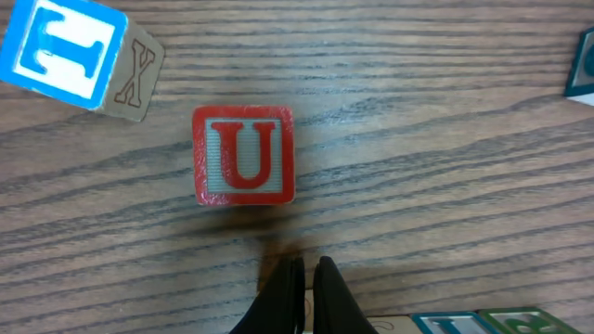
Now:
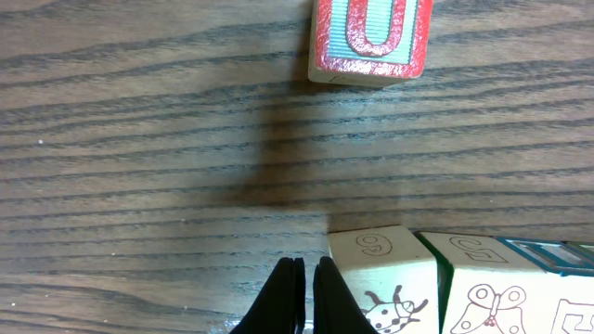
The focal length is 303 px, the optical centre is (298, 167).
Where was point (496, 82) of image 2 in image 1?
[387, 174]
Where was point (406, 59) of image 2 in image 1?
[278, 189]
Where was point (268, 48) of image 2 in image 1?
[175, 166]
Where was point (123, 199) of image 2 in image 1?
[44, 321]
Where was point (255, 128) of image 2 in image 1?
[170, 239]
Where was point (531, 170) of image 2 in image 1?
[433, 248]
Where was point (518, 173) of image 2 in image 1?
[422, 252]
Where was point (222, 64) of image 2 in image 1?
[133, 184]
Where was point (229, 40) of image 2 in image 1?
[138, 162]
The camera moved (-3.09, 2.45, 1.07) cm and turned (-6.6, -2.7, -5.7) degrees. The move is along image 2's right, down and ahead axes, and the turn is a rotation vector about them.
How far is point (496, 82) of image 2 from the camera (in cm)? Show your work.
Match in image 1: (387, 174)
Lens distortion: small
Without the rotation = (387, 174) rotated by (6.6, 2.7, 5.7) degrees = (404, 149)
Parallax in x = 404 - 496 = -92 px
Pixels from centre = 404 - 298 = 106 px
Depth = (focal length · move right - pixels from centre · move ahead) / parallax = (303 · (-3.09) - 106 · 1.07) / (-92) = (-936.27 - 113.42) / (-92) = -1049.69 / (-92) = 11.4 cm
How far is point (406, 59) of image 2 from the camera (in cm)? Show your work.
Match in image 1: (278, 189)
Lens distortion: small
Without the rotation = (278, 189) rotated by (6.6, 2.7, 5.7) degrees = (292, 153)
Parallax in x = 292 - 406 = -114 px
Pixels from centre = 292 - 298 = -6 px
Depth = (focal length · move right - pixels from centre · move ahead) / parallax = (303 · (-3.09) - (-6) · 1.07) / (-114) = (-936.27 - (-6.42)) / (-114) = -929.85 / (-114) = 8.2 cm
